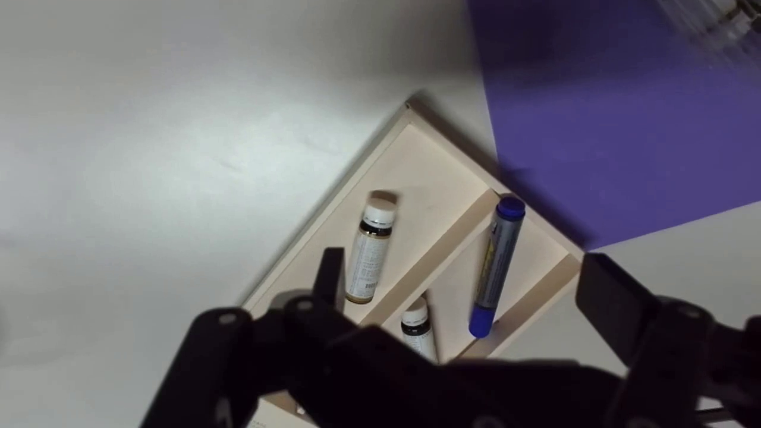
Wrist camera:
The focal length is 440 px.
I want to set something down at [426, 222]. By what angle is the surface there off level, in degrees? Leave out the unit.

1

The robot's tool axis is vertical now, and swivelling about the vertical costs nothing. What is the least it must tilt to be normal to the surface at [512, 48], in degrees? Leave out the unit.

1

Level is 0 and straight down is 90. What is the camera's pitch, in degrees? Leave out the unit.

66

